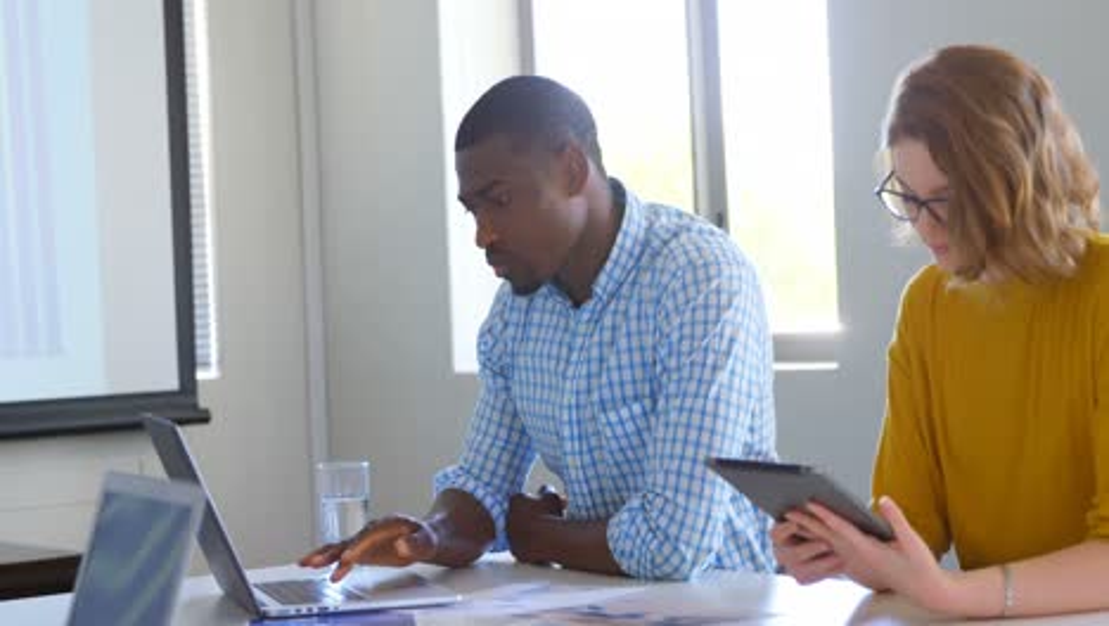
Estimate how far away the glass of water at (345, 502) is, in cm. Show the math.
Edge pixels: (340, 460), (340, 541)
Actual size ≈ 11.2 cm
Size in pixels = 541 - 460 = 81 px
Focal length ≈ 1760 px
Depth = focal length * actual size / size in pixels = 1760 * 11.2 / 81 = 243.4 cm
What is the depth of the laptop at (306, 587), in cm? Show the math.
Edge pixels: (141, 418), (451, 604)
Actual size ≈ 44.5 cm
Size in pixels = sqrt((451 - 141)^2 + (604 - 418)^2) = 362 px
Depth = focal length * actual size / size in pixels = 1760 * 44.5 / 362 = 216.4 cm
